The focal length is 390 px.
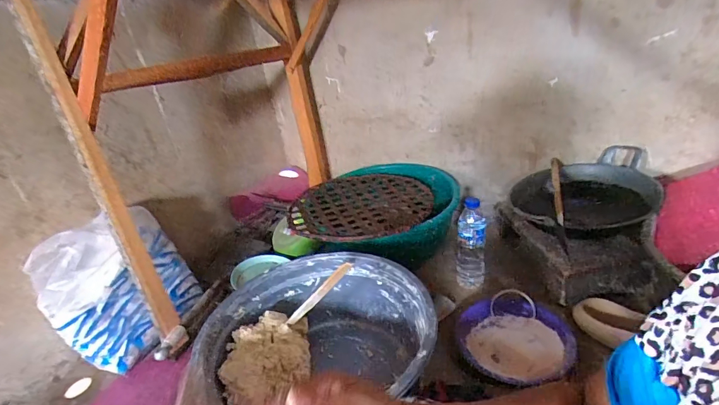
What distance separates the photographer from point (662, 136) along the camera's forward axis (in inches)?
35.85

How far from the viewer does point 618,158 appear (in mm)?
972

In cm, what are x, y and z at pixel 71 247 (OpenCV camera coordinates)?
(-57.2, 9.0, 77.3)

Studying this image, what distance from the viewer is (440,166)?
1.230 m

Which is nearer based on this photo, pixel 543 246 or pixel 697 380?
pixel 697 380

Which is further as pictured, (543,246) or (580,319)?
(543,246)

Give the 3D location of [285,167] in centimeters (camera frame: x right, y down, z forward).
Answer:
(-28.1, -13.3, 147.2)

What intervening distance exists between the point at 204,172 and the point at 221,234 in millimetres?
198

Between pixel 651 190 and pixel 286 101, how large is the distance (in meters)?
1.092

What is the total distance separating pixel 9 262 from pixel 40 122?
291mm

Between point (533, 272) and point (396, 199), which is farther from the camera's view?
point (396, 199)

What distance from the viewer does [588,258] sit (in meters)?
0.820

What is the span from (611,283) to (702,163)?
1.218 ft

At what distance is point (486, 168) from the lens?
115.6 centimetres

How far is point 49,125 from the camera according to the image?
81.9cm

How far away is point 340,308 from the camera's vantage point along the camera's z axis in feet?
2.996

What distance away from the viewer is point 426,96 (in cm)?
115.5

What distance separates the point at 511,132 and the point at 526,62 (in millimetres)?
197

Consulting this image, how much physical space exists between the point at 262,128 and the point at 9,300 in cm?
85.2

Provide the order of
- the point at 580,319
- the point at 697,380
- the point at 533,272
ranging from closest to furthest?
the point at 697,380 < the point at 580,319 < the point at 533,272

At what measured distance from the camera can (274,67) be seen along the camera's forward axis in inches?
47.53

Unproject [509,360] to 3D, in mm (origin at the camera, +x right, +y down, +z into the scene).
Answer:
(288, 303, 742)

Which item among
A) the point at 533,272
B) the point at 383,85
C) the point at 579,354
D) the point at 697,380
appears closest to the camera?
the point at 697,380
